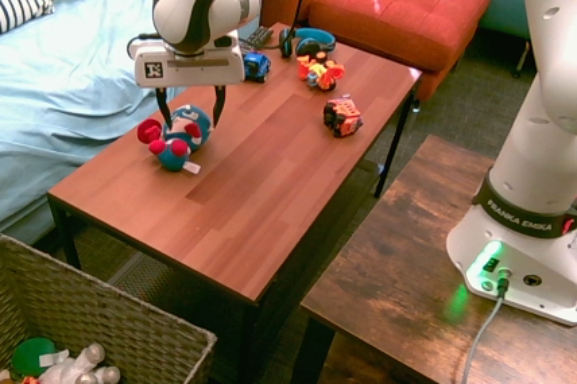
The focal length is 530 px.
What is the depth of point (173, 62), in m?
0.944
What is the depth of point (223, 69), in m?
0.961
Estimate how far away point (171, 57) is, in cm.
93.4
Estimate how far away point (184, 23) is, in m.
0.744
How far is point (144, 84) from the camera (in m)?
0.964
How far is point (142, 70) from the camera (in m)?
0.946
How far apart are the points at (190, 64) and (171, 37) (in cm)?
18.6
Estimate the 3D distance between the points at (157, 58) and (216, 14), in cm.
21.1
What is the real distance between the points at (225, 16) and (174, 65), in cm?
19.7
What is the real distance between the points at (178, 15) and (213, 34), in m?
0.060
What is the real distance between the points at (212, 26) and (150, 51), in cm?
20.3
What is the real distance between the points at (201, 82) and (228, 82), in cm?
5.0
